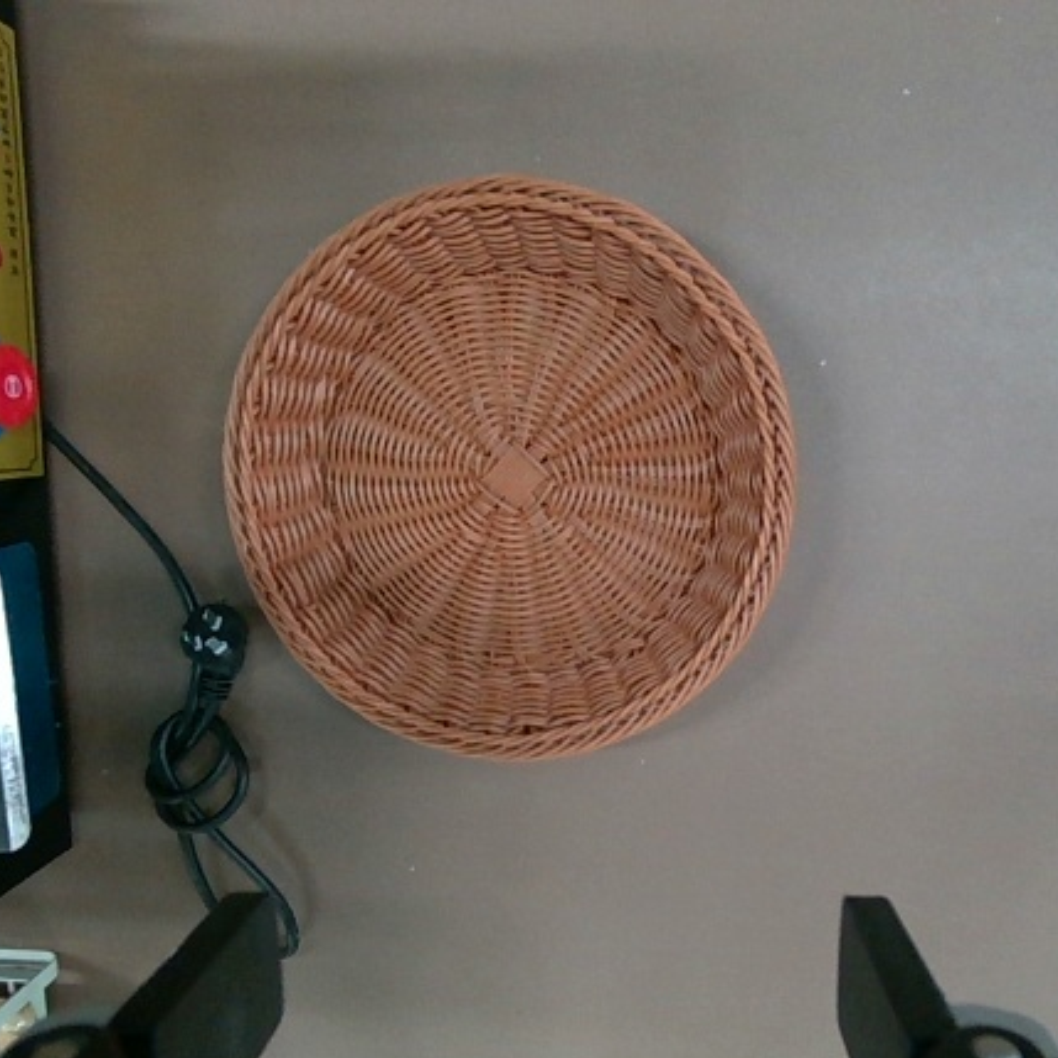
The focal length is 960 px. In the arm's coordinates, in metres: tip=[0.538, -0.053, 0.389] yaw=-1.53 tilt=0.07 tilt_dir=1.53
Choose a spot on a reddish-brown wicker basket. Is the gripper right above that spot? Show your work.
Reddish-brown wicker basket: at (509, 464)
Spot straight below the gripper: (657, 592)
Error right in the picture: about -0.081 m
Error up in the picture: about 0.070 m
Picture right, in the arm's axes = (cos(yaw), sin(yaw)) = (cos(-1.53), sin(-1.53)) = (0.041, -0.999)
Picture up, in the arm's axes = (-sin(yaw), cos(yaw)) = (0.999, 0.041)
Move = error right * picture right + error up * picture up = -0.081 * (0.041, -0.999) + 0.070 * (0.999, 0.041) = (0.067, 0.084) m
Target = tip + move = (0.538, -0.053) + (0.067, 0.084) = (0.605, 0.031) m
Length of the move = sqrt(0.067^2 + 0.084^2) = 0.107 m
Lined up (within 0.02 m)? 0.107 >= 0.02, so no
